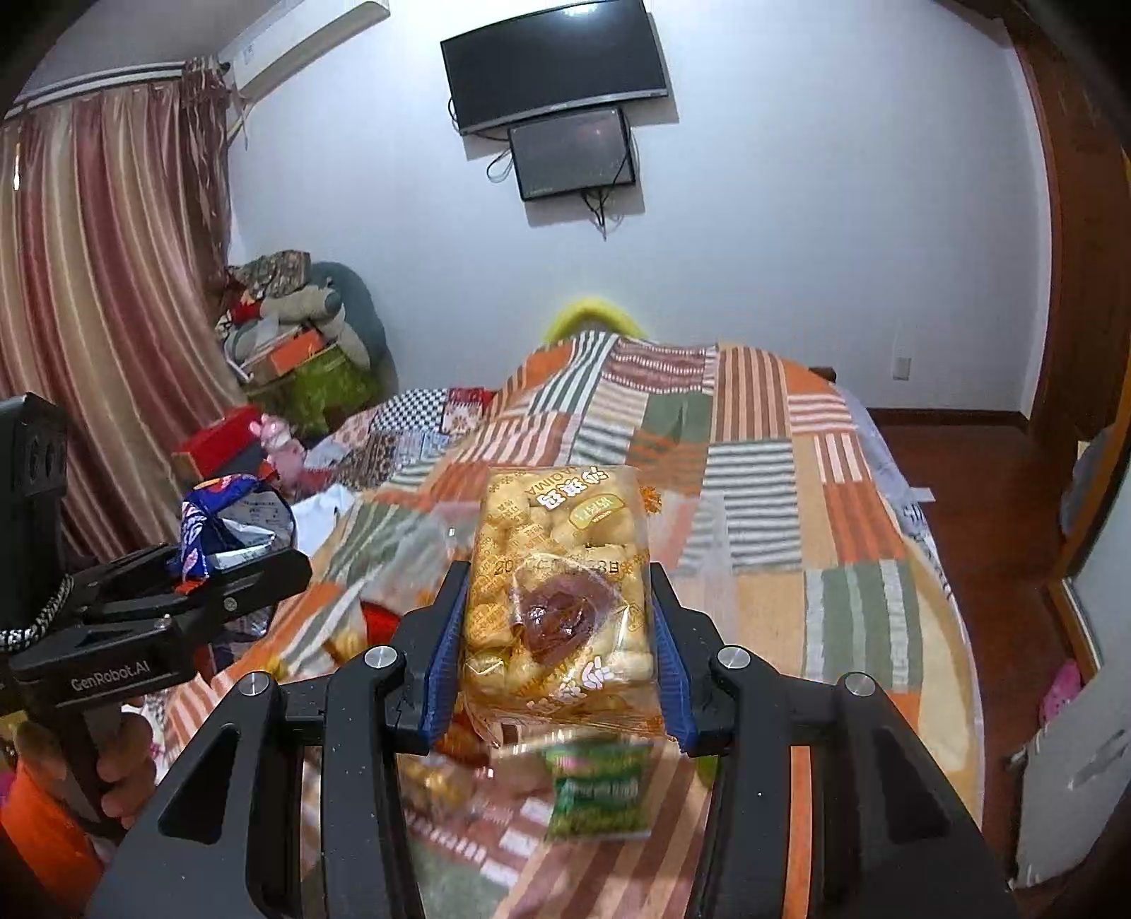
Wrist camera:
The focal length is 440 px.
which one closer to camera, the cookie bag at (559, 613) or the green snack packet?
the cookie bag
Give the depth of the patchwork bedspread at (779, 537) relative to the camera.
16 in
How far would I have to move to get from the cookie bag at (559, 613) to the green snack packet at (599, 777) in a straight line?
6 in
